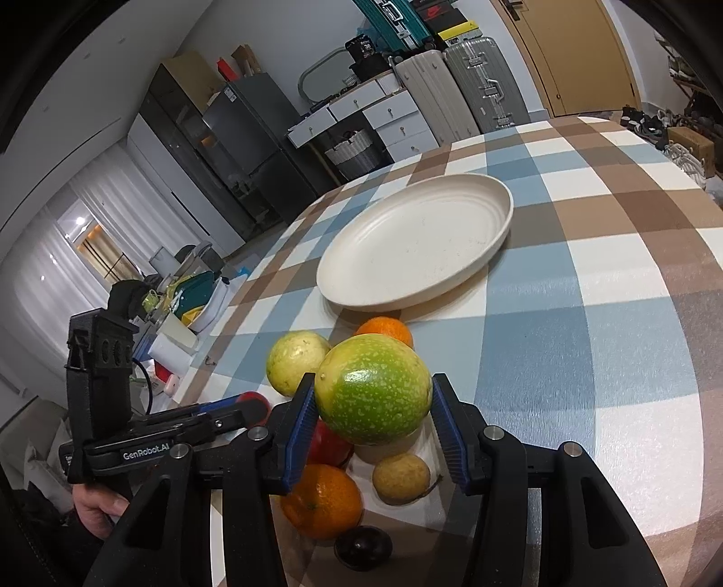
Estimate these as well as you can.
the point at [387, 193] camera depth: 41.0 centimeters.
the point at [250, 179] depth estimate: 210.4 centimeters.
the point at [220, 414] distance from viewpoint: 16.9 centimeters.
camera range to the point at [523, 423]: 11.3 centimeters.
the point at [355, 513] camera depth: 10.7 centimeters.
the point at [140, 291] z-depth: 148.3 centimeters.
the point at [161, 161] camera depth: 216.3 centimeters.
